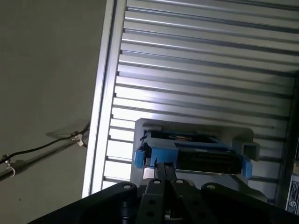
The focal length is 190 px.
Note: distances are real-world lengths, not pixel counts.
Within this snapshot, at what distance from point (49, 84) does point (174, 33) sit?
1024mm

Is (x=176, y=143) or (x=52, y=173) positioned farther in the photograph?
(x=52, y=173)

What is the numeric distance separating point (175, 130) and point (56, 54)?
107.3 centimetres

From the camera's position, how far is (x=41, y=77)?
1.118 meters

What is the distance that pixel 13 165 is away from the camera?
1.045 meters

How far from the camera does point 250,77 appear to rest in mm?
333

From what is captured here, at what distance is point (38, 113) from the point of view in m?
1.123

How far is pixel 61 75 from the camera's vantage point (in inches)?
44.23

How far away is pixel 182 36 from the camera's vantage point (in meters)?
0.334

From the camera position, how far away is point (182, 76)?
0.336 meters

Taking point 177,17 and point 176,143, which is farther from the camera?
point 177,17

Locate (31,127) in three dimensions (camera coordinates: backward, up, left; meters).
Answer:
(-1.124, -0.080, 0.721)

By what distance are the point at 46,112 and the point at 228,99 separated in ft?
3.627

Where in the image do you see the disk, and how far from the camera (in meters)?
(206, 159), 0.189 meters

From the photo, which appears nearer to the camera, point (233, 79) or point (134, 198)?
point (134, 198)

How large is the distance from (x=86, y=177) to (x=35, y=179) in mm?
1056

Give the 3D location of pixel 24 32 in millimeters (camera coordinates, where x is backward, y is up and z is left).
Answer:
(-1110, 502, 757)

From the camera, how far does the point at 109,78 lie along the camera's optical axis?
1.114 ft
